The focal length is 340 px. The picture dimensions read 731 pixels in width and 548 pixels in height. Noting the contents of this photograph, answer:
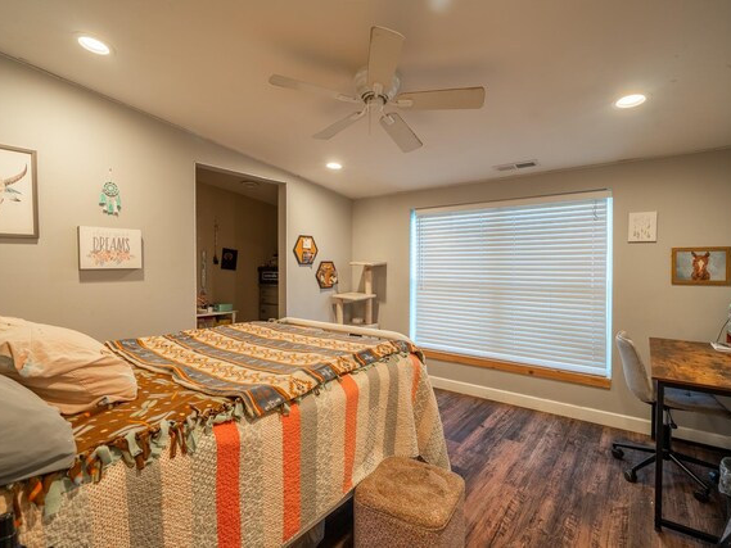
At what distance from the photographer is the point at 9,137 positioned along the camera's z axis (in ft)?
6.28

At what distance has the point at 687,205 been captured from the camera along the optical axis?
2688 millimetres

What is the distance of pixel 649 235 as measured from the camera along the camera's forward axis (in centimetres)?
281

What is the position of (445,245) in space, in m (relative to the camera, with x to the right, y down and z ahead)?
(0.90, -0.32, 3.87)

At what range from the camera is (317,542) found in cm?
158

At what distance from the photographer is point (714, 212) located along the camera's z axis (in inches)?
103

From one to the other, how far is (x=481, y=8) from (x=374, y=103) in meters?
0.59

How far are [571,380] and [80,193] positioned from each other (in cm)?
415

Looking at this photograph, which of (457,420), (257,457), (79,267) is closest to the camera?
(257,457)

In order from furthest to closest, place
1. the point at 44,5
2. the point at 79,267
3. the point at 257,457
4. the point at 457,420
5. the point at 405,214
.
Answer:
1. the point at 405,214
2. the point at 457,420
3. the point at 79,267
4. the point at 44,5
5. the point at 257,457

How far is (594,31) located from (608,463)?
2.61 m

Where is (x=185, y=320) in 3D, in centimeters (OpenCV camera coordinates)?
(-150, 38, 277)

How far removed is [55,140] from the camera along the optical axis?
6.84ft

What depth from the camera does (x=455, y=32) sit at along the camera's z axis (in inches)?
58.8

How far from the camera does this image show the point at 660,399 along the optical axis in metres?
1.84

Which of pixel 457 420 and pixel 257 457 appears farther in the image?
pixel 457 420

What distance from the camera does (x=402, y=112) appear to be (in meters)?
2.15

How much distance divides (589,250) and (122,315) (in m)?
3.84

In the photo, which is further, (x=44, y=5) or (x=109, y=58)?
(x=109, y=58)

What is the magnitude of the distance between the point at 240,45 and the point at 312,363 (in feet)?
5.25

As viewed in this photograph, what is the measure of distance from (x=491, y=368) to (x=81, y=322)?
11.6 ft

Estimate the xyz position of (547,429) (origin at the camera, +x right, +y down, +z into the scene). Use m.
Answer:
(1.54, 1.31, 2.91)

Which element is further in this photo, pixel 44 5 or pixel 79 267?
pixel 79 267
